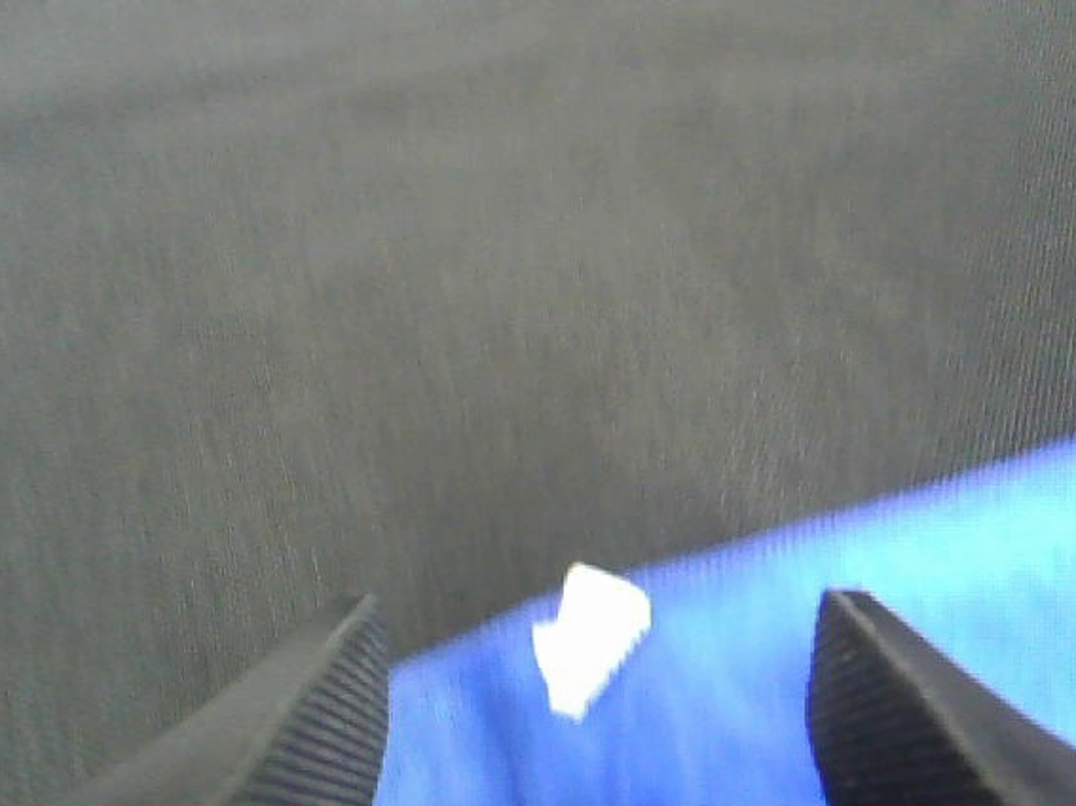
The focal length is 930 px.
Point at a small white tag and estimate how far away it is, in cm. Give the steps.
Pixel: (581, 645)
Endpoints: (548, 692), (621, 579)
Span in the image = √((621 − 548)² + (692 − 579)²) = 135 px
Physical span ≈ 3.0 cm
Depth = focal length × physical span ÷ span in the image = 930 × 3.0 ÷ 135 = 20.7 cm
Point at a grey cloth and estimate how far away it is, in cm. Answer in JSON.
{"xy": [424, 304], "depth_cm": 27.9}
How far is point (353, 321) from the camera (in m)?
0.277
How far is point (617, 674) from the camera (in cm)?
20.1
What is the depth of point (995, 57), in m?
0.329
